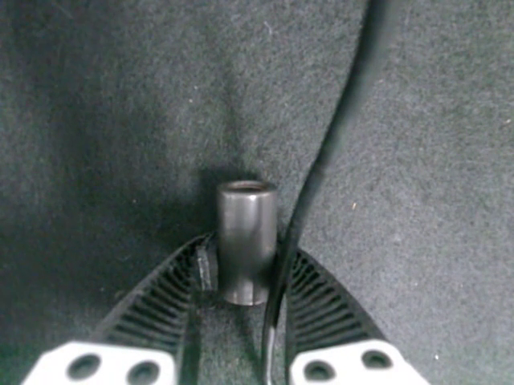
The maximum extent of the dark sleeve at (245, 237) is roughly 1.5 in.
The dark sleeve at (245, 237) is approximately 0.7 in in width.
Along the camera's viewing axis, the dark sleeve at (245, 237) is 4.1 in out.
